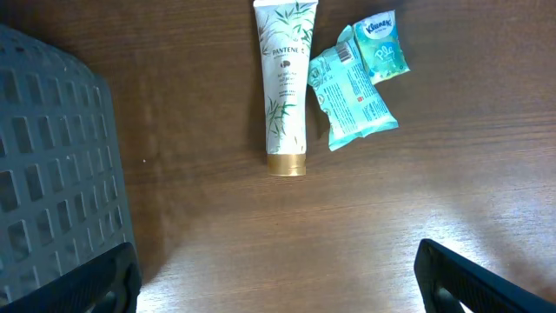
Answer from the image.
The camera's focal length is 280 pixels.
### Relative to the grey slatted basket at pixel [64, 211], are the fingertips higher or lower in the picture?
Lower

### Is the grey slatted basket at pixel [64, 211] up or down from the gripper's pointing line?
Down

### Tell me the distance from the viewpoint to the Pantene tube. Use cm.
Roughly 32.8 cm

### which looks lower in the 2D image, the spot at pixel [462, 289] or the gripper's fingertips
The spot at pixel [462, 289]

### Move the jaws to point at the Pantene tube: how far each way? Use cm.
Right by 0.7 cm, up by 7.5 cm

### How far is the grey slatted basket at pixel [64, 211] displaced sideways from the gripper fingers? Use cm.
Left by 18.5 cm

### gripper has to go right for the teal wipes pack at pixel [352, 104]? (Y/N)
Y

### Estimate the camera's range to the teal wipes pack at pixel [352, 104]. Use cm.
Roughly 32.7 cm

